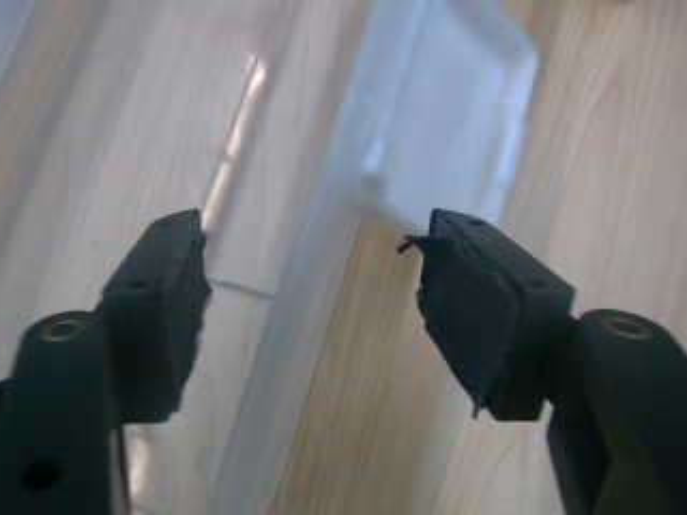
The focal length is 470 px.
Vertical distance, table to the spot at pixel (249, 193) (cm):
0.0
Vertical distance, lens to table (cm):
18.9
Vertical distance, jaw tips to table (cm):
8.0
